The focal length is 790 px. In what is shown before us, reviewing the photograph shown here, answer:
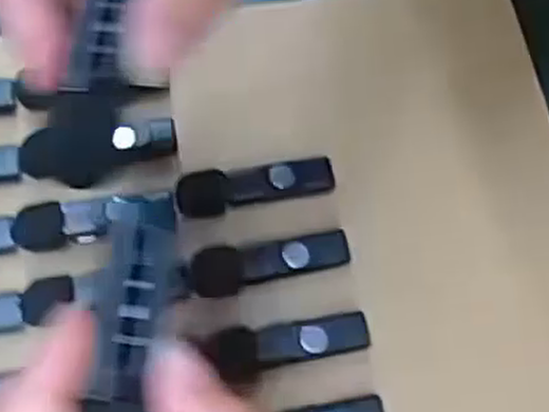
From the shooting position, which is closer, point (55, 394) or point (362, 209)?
point (55, 394)

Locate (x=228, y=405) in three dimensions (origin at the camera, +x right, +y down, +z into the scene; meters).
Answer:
(-0.009, 0.040, 0.166)

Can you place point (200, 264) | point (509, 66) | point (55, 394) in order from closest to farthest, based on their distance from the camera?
1. point (55, 394)
2. point (200, 264)
3. point (509, 66)

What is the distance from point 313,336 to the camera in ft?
1.024

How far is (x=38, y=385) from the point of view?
0.158 metres

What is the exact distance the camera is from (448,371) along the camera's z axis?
38.0 cm

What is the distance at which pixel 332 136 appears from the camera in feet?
1.223

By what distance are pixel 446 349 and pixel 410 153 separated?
0.094 m

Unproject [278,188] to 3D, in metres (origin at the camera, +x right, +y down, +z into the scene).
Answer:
(0.002, -0.008, 0.326)

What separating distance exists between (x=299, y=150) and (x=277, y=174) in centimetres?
5.2

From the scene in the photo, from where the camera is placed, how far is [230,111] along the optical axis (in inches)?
14.26

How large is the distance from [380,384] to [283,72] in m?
0.153

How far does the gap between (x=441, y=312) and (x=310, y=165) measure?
0.106 m

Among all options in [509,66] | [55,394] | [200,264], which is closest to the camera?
[55,394]

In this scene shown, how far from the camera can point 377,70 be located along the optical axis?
0.359 metres

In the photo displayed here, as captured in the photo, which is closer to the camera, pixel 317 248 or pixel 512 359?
pixel 317 248

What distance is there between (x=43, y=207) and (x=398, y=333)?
6.89 inches

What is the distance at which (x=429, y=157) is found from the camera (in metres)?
0.376

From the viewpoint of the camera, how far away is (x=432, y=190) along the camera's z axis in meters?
0.381

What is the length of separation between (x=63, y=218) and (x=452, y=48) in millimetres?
188

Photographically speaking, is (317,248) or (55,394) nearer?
(55,394)

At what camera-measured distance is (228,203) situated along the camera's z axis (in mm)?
328

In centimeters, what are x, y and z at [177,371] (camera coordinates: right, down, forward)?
(-2.0, 3.4, 16.8)
